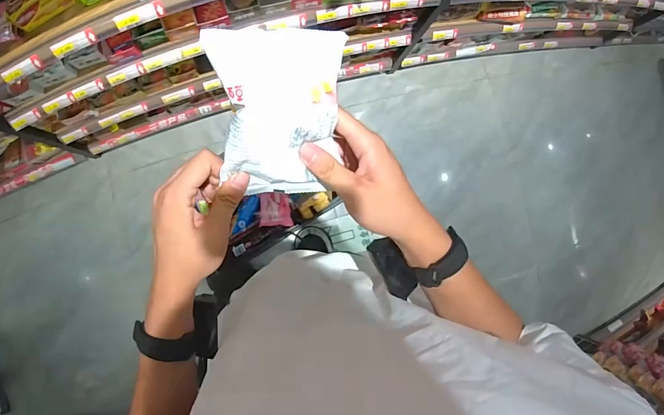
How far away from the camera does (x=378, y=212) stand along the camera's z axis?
35.3 centimetres

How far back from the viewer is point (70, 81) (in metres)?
0.848

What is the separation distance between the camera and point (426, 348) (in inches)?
12.97

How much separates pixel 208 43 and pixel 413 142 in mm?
1347

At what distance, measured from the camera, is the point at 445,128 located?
5.175ft

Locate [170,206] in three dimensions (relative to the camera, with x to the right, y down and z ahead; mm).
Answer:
(-140, -2, 333)

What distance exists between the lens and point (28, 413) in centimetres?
133.3

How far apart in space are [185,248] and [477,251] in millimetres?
1481

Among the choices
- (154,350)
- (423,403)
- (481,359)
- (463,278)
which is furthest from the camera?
(463,278)

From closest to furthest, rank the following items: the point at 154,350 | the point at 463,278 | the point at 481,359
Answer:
the point at 481,359, the point at 154,350, the point at 463,278

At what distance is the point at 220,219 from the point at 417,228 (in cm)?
17.7

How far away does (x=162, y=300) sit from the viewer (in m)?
0.345

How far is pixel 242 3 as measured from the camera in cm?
82.2

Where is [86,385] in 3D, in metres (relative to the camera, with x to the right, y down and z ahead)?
(-1.061, 0.772, 1.415)

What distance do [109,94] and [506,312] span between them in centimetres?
116.5

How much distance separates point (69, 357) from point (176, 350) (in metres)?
1.534

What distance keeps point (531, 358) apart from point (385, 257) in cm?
19.2

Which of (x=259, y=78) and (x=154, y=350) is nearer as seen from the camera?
(x=259, y=78)

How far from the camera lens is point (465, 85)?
1.568 m

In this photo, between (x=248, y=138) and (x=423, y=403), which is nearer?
(x=423, y=403)

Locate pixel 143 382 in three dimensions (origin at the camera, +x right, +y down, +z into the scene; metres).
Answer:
(-0.186, 0.175, 0.348)

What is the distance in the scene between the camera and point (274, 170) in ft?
1.161

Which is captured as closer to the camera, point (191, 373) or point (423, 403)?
point (423, 403)
